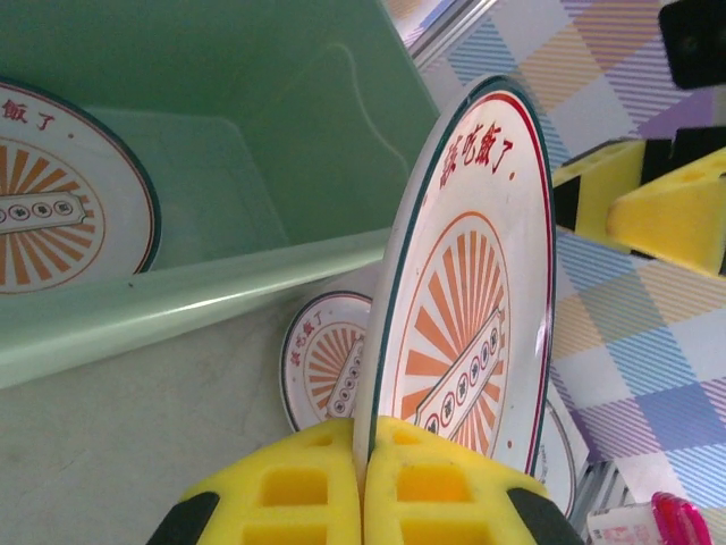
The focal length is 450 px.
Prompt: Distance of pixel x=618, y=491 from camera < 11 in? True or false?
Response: False.

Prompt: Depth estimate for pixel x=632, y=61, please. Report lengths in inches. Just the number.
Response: 23.0

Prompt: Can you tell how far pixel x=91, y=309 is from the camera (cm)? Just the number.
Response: 12.3

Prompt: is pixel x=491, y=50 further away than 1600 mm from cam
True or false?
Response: False.

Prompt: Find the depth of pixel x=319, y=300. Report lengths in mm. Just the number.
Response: 417

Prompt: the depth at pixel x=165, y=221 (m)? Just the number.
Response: 0.361

